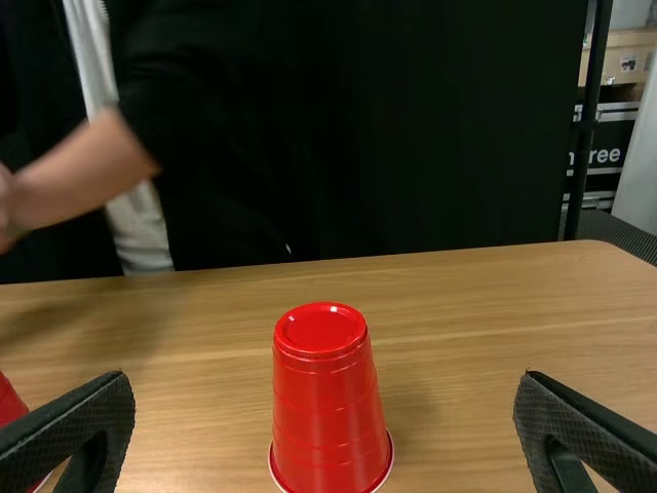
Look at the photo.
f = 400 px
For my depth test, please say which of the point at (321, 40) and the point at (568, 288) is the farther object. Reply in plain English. The point at (321, 40), by depth.
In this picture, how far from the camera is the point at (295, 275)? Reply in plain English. 0.603 m from the camera.
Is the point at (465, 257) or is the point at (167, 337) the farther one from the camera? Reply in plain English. The farther one is the point at (465, 257).
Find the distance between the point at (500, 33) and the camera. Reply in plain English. 0.701 m or so.
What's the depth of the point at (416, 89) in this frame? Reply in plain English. Maybe 0.722 m.
